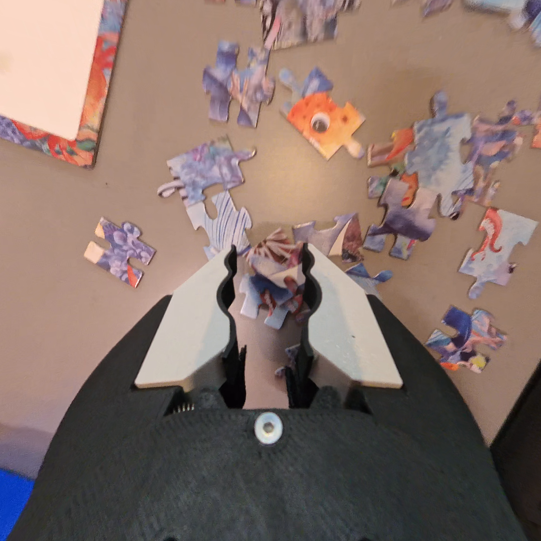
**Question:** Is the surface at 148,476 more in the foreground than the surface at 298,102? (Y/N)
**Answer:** Y

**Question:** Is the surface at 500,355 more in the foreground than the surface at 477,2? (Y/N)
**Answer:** N

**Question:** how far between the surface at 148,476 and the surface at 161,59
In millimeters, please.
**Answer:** 216

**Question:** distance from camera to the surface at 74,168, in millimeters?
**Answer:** 167

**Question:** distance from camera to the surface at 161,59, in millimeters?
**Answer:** 152

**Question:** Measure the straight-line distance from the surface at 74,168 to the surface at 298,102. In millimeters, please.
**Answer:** 168

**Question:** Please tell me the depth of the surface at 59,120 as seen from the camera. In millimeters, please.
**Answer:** 161

